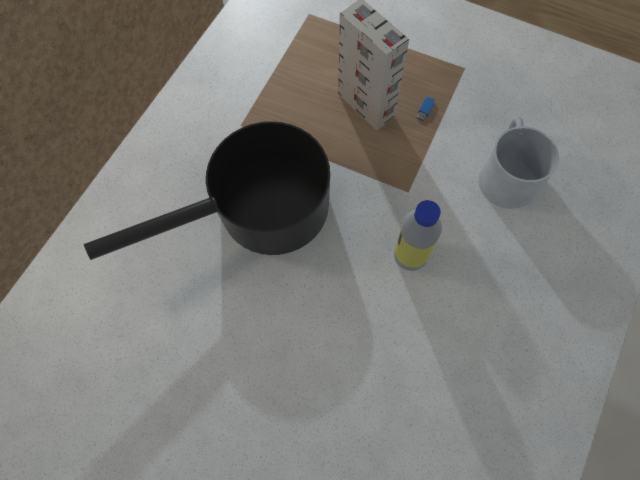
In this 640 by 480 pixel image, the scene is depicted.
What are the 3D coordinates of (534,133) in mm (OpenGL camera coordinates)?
(305, 152, -762)

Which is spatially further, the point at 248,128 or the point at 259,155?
the point at 259,155

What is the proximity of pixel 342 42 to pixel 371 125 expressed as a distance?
0.478 ft

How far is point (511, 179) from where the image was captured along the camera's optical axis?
0.734 metres

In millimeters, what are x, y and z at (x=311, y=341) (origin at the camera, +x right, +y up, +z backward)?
(-12, -140, -737)

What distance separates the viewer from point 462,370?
0.718 metres

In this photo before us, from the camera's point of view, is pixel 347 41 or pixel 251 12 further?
pixel 251 12

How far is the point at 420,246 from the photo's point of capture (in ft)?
2.236

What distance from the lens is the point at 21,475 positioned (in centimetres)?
68.1

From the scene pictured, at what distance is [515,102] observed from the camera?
87.5 centimetres

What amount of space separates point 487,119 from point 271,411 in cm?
56.0

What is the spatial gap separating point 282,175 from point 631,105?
57.7cm

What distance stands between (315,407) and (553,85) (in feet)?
2.111

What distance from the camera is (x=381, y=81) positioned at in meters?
0.750

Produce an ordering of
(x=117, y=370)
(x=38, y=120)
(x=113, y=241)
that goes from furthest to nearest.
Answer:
(x=38, y=120) → (x=117, y=370) → (x=113, y=241)

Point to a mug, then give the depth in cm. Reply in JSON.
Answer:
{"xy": [520, 161], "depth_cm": 83.0}

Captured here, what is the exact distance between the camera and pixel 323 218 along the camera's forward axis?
77.5cm

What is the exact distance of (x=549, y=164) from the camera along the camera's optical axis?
76.6 centimetres

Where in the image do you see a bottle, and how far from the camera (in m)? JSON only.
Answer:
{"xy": [418, 236], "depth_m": 0.667}
